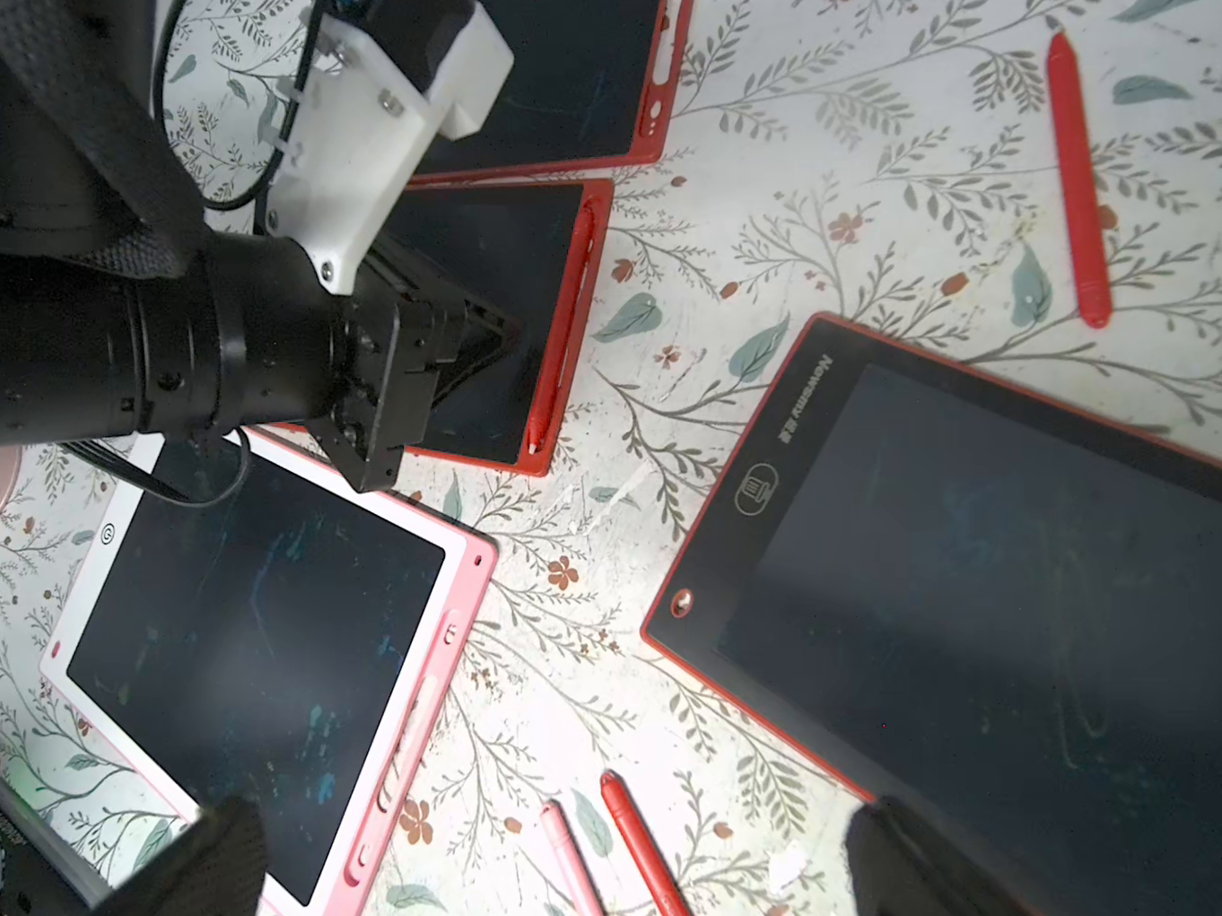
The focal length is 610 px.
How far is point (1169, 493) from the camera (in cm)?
19.0
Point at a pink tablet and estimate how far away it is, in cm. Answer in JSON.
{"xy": [255, 649], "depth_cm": 31.9}
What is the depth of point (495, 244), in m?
0.318
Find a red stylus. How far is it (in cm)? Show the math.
Pixel: (1062, 62)
Edges: (1056, 33), (1098, 327)
Size in the image = sqrt((1098 - 1056)^2 + (327 - 33)^2) = 297 px
Physical size ≈ 11.5 cm
Distance from the camera = focal length * physical size / size in the image = 610 * 11.5 / 297 = 23.6 cm
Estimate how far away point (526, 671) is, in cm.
26.4
